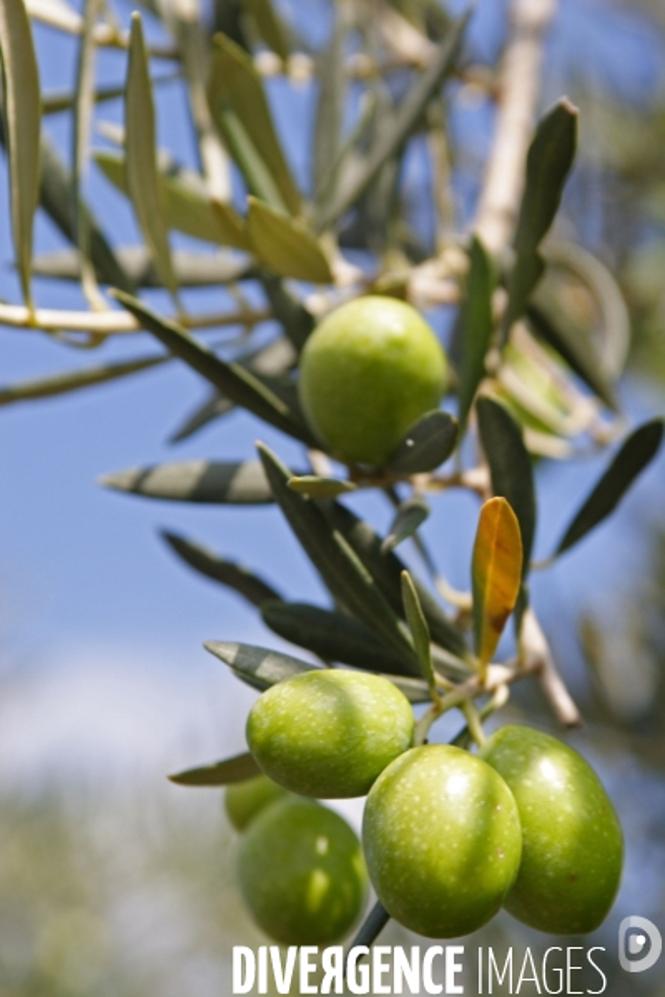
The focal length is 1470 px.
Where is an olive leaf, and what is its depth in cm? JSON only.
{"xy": [145, 155], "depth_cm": 21.7}
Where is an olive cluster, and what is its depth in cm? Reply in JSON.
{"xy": [414, 820], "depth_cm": 16.0}
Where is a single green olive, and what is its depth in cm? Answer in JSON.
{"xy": [559, 833], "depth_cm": 16.8}
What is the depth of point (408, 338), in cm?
20.2
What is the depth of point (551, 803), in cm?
17.0
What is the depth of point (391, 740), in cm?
16.8
